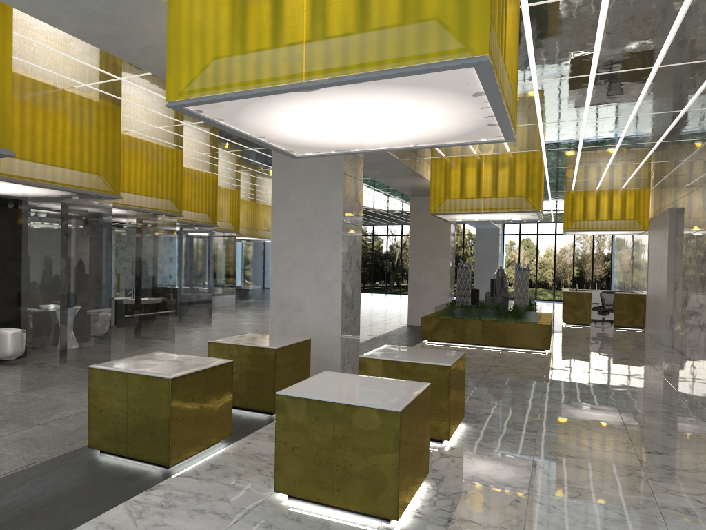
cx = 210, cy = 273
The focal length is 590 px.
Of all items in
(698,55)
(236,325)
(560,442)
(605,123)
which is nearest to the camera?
(560,442)

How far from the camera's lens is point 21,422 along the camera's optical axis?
8.99 metres

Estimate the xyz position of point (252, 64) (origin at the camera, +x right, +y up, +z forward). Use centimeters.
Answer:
(42, 200, 563)

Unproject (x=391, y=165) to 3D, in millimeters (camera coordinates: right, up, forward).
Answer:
(5234, 3109, 16956)

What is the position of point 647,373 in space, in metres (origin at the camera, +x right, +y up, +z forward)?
(10.58, -2.41, 14.26)

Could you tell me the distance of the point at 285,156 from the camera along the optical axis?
498 inches

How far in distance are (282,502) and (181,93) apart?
4381 mm

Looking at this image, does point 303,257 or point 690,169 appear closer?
point 303,257

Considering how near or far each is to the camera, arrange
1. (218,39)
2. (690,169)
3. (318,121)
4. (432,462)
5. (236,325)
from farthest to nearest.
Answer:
(236,325)
(690,169)
(432,462)
(318,121)
(218,39)

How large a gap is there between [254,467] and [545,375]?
976 centimetres

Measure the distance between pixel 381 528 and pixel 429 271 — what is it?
66.5ft

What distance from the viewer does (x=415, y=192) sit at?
23169 mm

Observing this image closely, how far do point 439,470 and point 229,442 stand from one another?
273 centimetres

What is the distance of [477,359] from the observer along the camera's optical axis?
52.1 feet

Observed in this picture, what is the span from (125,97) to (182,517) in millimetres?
9014

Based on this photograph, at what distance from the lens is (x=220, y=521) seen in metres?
5.71

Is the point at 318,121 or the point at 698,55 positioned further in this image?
the point at 698,55

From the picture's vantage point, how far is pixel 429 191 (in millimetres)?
22644

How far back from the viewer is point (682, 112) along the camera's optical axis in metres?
12.8

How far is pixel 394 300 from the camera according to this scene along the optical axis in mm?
41392

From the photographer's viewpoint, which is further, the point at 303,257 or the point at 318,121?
the point at 303,257

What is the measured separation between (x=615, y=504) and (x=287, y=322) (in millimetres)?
7054

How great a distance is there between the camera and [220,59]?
19.1 ft
